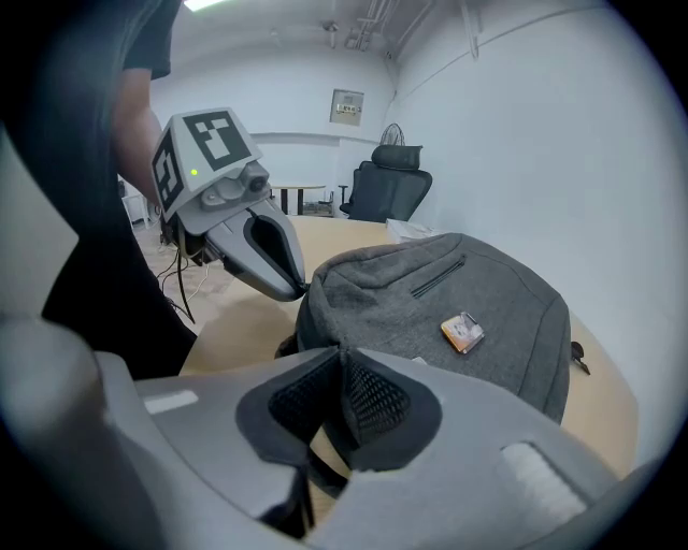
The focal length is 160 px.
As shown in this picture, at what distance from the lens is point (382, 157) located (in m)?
0.866

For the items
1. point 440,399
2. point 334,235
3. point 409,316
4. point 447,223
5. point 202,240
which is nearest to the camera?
point 440,399

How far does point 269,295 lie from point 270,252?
0.055m

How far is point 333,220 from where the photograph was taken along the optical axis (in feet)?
1.840

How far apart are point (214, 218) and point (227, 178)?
3.6cm

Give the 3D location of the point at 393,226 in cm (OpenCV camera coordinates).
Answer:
(15.9, -13.7, 48.9)

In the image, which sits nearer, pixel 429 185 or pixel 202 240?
pixel 202 240

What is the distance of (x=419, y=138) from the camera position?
121.8 centimetres

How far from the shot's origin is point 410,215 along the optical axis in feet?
2.691

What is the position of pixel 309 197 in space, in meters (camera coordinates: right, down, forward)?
(-0.549, -1.159, 2.432)

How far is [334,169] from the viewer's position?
2.259 m

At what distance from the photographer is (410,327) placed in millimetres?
153

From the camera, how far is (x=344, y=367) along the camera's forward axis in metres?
0.101

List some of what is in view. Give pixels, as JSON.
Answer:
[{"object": "black strap", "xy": [315, 473]}]

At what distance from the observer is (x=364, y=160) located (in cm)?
222.2

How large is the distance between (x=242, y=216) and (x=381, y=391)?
6.65 inches

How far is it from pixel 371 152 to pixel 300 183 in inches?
54.55

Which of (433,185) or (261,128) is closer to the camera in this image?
(433,185)
